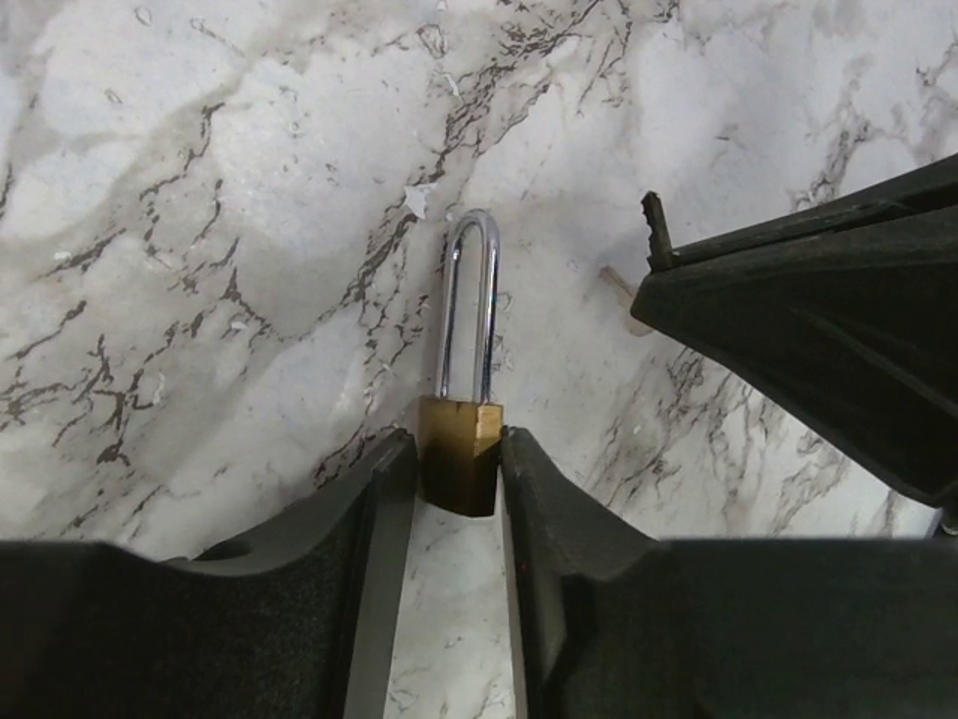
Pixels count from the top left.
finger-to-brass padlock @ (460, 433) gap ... 1.4 centimetres
